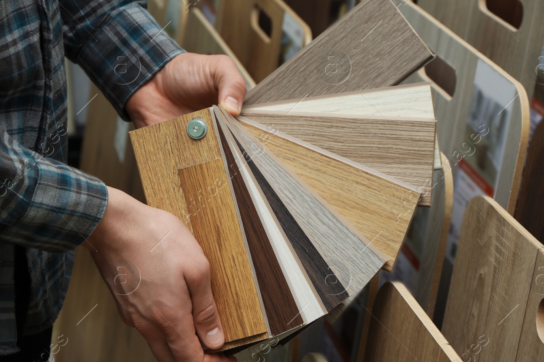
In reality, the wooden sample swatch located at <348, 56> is 5.8 centimetres wide.
